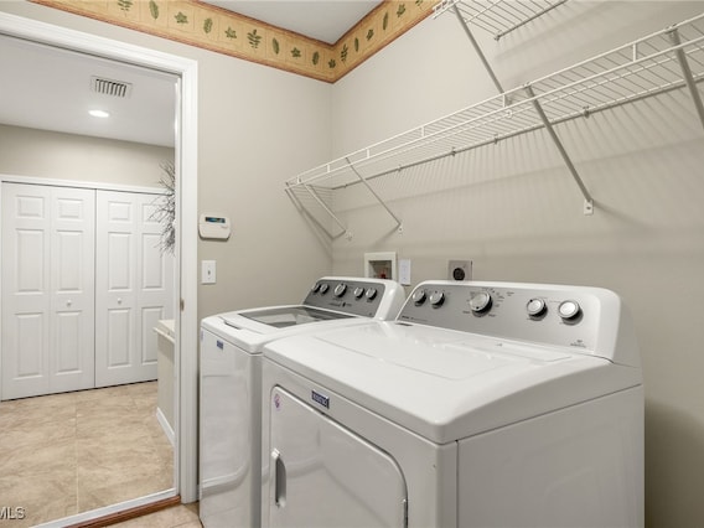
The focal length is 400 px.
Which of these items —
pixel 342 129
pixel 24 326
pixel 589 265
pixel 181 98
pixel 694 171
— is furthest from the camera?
pixel 24 326

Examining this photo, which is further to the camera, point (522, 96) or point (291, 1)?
point (291, 1)

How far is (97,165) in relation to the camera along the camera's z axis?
12.9ft

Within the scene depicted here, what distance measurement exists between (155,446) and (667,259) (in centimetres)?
289

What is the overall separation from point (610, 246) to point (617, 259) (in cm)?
4

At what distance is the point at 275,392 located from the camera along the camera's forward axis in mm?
1099

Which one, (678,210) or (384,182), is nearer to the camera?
(678,210)

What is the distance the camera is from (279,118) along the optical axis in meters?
2.29

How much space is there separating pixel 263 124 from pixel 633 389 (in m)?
2.02

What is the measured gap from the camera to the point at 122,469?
7.57 ft

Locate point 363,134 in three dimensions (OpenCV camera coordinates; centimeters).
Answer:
(6, -71, 222)

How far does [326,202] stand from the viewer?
2.46 m

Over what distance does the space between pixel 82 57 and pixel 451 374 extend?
6.81 feet

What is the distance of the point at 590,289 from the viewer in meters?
1.03

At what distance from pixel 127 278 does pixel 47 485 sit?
2.29m

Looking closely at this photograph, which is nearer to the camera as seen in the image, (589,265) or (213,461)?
(589,265)

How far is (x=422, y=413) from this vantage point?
25.9 inches

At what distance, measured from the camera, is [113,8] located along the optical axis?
5.88ft

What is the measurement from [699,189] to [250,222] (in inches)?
71.6

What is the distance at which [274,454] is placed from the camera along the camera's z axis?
3.58ft

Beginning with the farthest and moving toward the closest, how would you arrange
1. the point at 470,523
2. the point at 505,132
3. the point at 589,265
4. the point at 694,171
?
the point at 505,132 → the point at 589,265 → the point at 694,171 → the point at 470,523

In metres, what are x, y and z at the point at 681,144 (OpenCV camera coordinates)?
(0.84, -0.31, 1.07)

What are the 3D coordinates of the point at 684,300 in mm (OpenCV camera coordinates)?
(840, 93, 1057)
